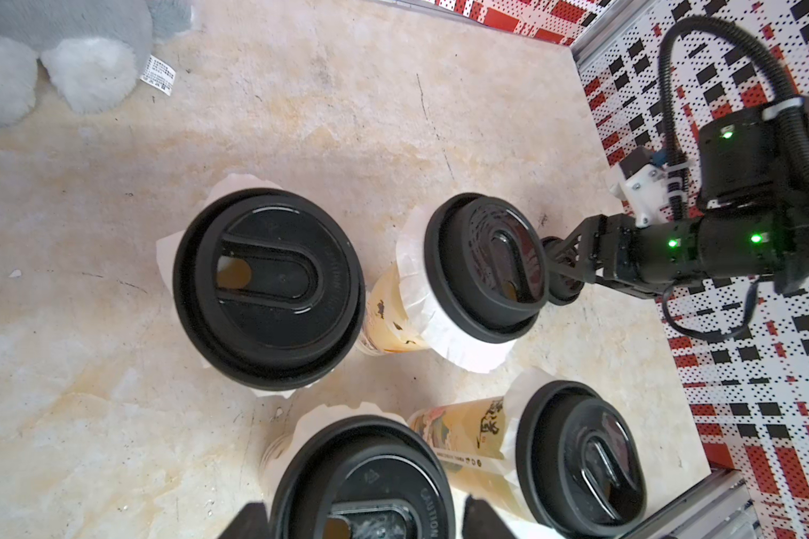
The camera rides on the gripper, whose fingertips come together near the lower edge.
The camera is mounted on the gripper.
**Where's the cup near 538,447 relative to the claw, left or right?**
right

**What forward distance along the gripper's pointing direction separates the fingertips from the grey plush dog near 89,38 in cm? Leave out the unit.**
27.1

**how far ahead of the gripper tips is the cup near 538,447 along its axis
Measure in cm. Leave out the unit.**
9.0

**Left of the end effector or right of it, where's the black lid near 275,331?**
left

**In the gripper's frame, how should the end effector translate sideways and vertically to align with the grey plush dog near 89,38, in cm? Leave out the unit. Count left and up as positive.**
[20.8, 14.1]

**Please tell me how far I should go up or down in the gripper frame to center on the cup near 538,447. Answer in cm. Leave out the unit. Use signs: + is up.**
-6.8

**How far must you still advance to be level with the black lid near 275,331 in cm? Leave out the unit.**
7.1

